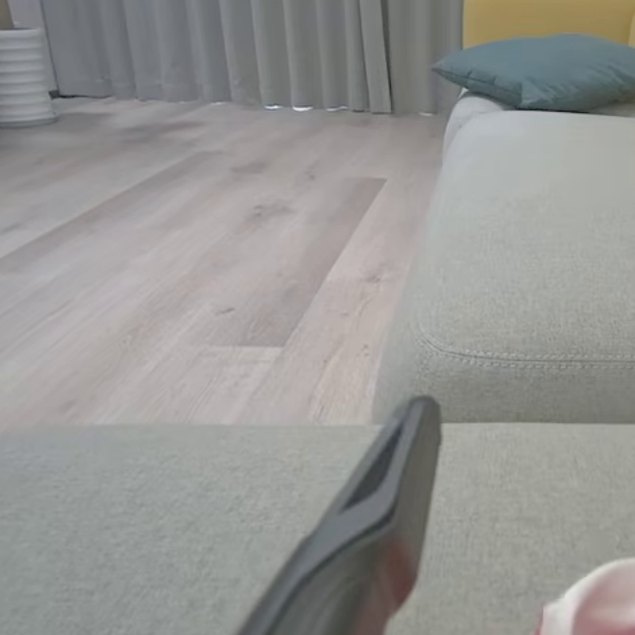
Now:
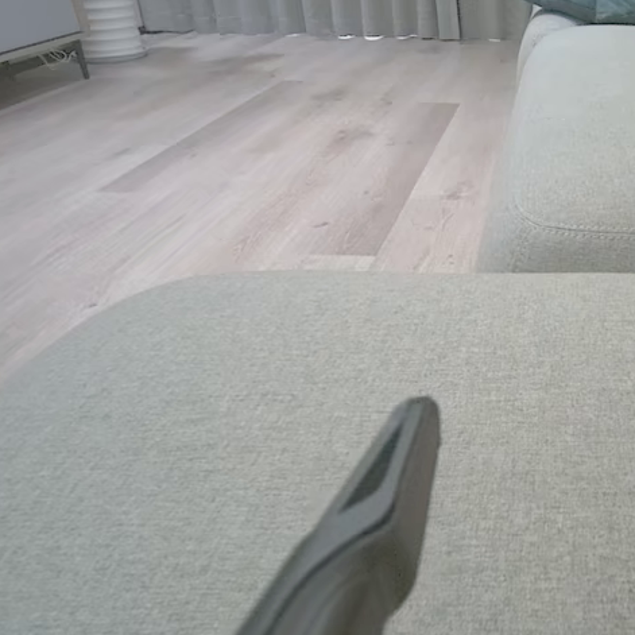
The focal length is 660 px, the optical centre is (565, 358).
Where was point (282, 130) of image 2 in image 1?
[194, 204]
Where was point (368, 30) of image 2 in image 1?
[296, 101]
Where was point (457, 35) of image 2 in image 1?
[388, 109]
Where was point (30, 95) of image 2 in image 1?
out of view
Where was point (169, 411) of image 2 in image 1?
out of view
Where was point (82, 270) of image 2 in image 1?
out of view
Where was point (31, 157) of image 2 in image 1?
out of view
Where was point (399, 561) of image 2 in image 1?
on the gripper
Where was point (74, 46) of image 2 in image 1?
out of view
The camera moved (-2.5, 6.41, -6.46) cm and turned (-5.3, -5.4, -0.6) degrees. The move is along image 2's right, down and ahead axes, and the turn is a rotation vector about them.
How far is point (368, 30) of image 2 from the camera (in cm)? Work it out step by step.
Same point in image 1: (296, 101)
Lens distortion: small
Corrected for the turn = (296, 101) rotated by (5.3, 5.4, 0.6) degrees = (360, 35)
Shift in x = 360 - 368 = -8 px, too small to triangulate
Estimated depth ≈ 342.6 cm
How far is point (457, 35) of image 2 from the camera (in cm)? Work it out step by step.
Same point in image 1: (388, 109)
Lens distortion: small
Corrected for the turn = (388, 109) rotated by (5.3, 5.4, 0.6) degrees = (451, 41)
Shift in x = 451 - 457 = -6 px, too small to triangulate
Estimated depth ≈ 342.1 cm
